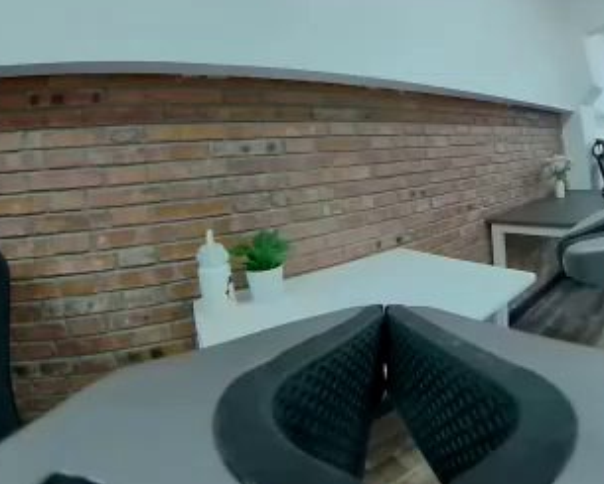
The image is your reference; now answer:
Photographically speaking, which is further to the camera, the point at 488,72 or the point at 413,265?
the point at 488,72

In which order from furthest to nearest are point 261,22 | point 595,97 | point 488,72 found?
point 595,97 > point 488,72 > point 261,22

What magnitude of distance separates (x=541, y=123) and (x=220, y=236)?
7.854ft

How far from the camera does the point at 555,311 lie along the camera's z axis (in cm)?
165.5

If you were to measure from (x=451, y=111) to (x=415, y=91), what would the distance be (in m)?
0.297

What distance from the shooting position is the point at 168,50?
2.372ft

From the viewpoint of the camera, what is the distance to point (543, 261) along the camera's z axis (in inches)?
68.84

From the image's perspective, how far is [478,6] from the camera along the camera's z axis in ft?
3.697

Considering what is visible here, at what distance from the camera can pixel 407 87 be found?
1.099 metres

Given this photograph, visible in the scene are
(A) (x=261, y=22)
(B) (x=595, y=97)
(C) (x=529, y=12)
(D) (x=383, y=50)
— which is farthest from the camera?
(B) (x=595, y=97)

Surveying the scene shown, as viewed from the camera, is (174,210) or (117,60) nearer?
(117,60)

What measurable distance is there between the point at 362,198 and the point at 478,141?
0.874 metres

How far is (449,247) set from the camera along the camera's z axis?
139.7 cm

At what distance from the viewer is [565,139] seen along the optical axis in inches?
73.41

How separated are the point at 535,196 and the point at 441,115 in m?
1.151

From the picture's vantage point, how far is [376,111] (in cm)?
114.4

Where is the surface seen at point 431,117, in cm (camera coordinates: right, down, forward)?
(61.7, -59.5, 126.0)

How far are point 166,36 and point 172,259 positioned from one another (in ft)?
2.137

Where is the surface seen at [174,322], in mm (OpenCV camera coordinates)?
(-404, 262, 983)

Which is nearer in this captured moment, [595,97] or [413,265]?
[413,265]

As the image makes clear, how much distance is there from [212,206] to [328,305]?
18.68 inches

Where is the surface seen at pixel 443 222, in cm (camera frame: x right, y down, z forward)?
(68.6, -7.6, 136.0)

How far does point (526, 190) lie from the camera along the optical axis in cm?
165.6
